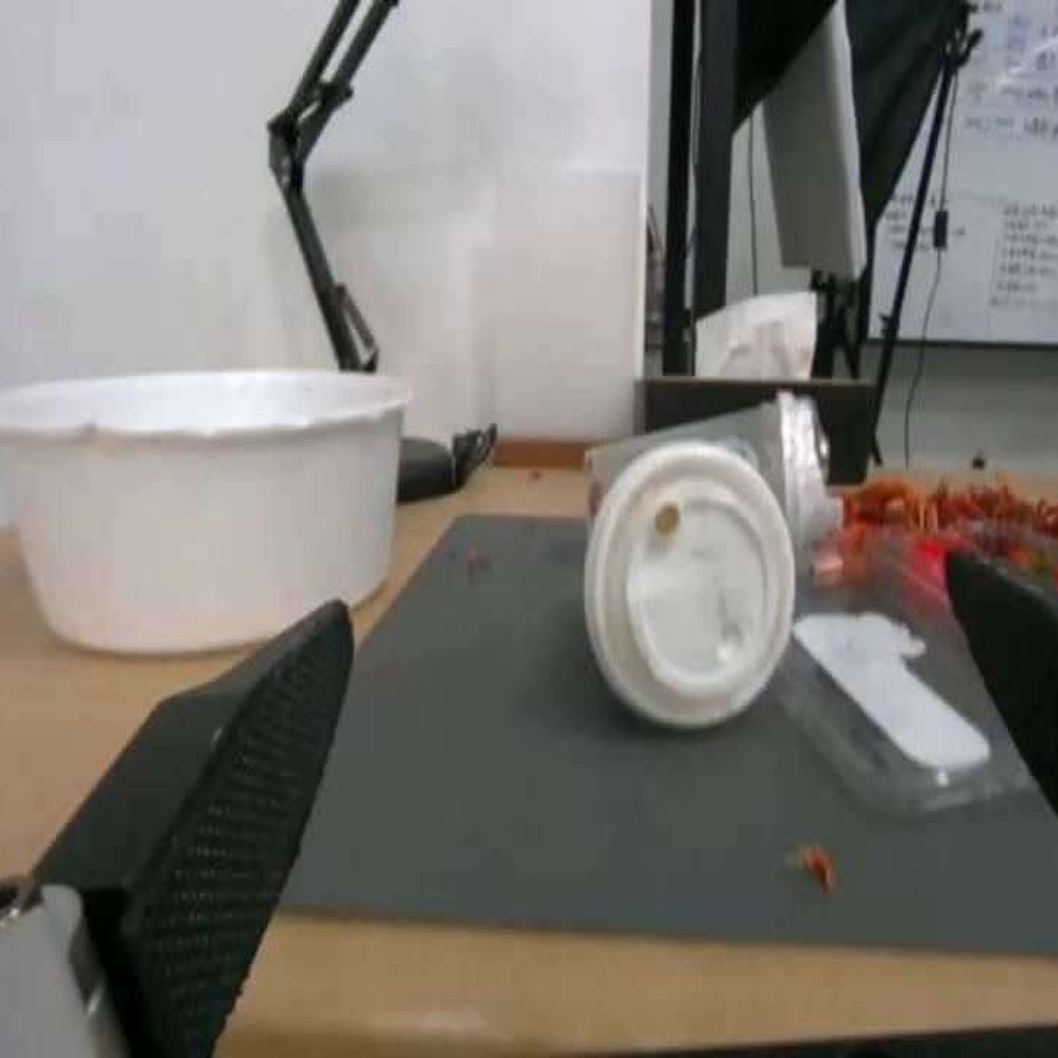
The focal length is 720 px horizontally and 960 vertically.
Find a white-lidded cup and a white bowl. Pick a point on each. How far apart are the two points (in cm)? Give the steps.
White-lidded cup: at (689, 584), depth: about 28.8 cm
White bowl: at (196, 501), depth: about 33.5 cm
Gap in the image plane: about 22.6 cm
Depth gap = 33.5 - 28.8 = 4.7 cm
Total distance = sqrt(gap in the image plane^2 + depth gap^2) = sqrt(22.6^2 + 4.7^2) = 23.1 cm
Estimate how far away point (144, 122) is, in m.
0.763
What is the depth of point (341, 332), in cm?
66.5
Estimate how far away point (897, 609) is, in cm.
39.1
